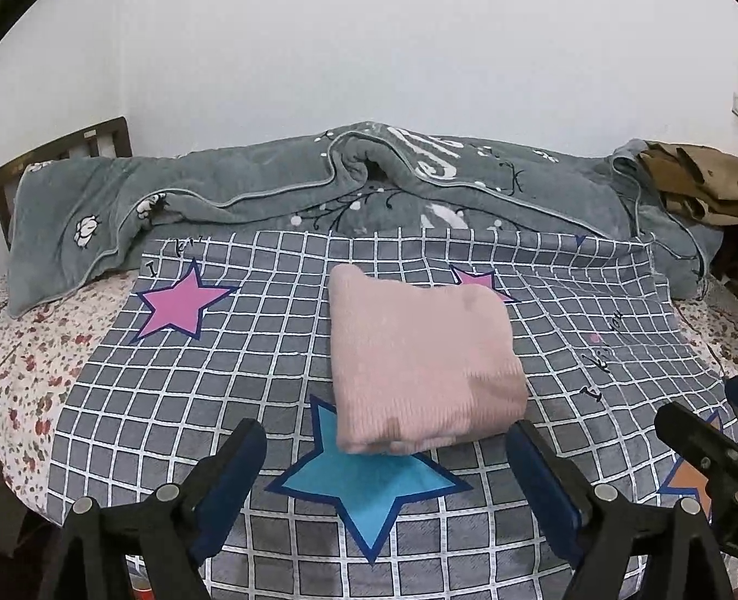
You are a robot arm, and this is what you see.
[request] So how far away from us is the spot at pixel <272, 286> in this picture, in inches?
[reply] 19.9
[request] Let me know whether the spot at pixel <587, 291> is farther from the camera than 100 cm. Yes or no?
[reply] No.
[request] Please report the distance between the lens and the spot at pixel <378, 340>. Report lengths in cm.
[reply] 32.5
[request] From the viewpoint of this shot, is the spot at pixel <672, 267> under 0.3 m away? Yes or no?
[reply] No.
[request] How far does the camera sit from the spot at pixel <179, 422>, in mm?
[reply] 294
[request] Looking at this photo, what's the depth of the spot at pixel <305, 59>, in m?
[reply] 0.760
